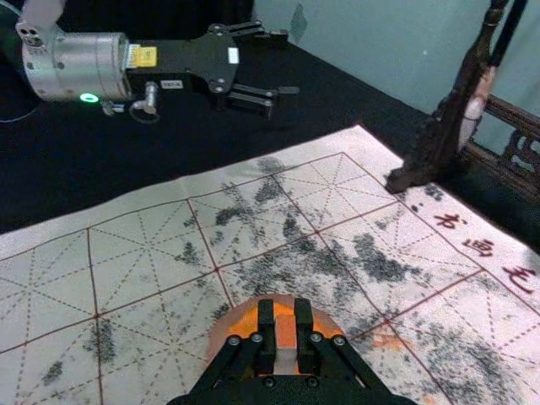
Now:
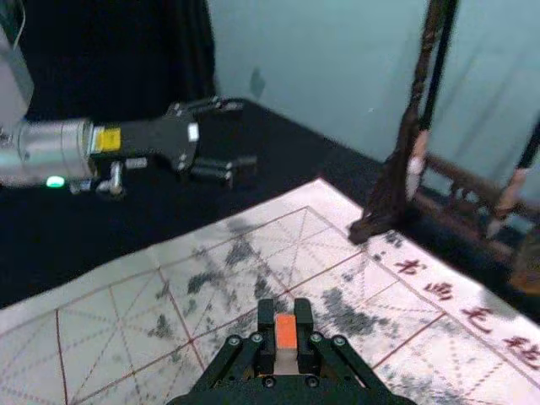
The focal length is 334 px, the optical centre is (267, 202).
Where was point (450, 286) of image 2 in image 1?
[492, 244]
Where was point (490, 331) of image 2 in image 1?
[531, 291]
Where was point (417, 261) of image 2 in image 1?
[457, 216]
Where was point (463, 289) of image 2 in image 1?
[505, 248]
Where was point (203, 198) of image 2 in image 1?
[236, 136]
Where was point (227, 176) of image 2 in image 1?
[267, 104]
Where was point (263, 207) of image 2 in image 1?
[297, 149]
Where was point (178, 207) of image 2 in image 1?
[209, 142]
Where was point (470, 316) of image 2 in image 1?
[510, 275]
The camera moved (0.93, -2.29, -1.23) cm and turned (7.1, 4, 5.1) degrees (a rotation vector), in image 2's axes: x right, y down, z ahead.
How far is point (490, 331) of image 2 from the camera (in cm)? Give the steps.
Match in image 1: (531, 291)
Lens distortion: small
Without the rotation = (531, 291) rotated by (-7.1, -4, -5.1) degrees = (512, 308)
Disparity in y = 308 - 331 = -23 px
Pixels from centre = 308 - 202 = 106 px
Depth = (focal length * move down - pixels from centre * move ahead) / disparity = (334 * (-2.29) - 106 * (-1.23)) / (-23) = (-764.86 - (-130.38)) / (-23) = -634.48 / (-23) = 27.6 cm
